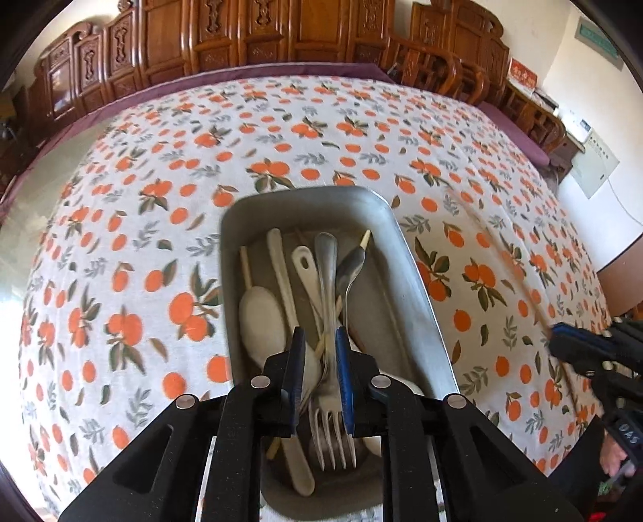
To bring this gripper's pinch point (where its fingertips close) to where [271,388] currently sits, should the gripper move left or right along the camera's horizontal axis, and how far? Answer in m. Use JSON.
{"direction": "left", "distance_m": 0.017}

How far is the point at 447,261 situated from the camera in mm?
222

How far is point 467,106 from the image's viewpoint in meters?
0.498

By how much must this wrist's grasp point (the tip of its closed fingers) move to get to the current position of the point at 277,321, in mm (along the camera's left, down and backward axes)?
(29, -2, -32)

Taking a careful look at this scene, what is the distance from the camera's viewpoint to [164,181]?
23.7cm

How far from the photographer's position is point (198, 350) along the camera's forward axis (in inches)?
6.38

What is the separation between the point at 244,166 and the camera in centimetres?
25.5

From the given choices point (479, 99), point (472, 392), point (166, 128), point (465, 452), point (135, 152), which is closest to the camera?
point (465, 452)

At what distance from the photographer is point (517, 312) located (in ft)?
0.670

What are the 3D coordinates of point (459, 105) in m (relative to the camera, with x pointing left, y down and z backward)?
(-0.379, -0.463, -0.482)

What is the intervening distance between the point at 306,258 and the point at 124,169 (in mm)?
310

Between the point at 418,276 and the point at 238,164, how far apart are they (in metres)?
0.231

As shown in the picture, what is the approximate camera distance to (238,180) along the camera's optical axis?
0.243m

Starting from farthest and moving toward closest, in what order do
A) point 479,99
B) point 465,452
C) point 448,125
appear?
point 479,99 → point 448,125 → point 465,452

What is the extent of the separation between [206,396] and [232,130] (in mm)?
328

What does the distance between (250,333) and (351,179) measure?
195 mm

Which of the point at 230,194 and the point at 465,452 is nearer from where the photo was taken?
the point at 465,452

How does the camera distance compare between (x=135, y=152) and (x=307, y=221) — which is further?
(x=135, y=152)

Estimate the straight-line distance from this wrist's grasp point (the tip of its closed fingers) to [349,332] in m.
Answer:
0.056

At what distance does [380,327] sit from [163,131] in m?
0.422

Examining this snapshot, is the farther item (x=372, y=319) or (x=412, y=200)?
(x=412, y=200)

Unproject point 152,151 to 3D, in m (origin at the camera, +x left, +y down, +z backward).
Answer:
(0.246, -0.178, -0.265)

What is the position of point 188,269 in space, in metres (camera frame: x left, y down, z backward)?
(0.114, -0.003, -0.190)

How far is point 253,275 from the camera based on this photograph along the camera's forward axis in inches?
7.59

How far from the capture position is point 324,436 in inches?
5.44

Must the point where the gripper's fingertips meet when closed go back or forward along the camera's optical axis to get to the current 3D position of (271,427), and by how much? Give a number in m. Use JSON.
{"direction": "back", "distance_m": 0.064}

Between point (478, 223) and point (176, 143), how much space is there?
0.420 metres
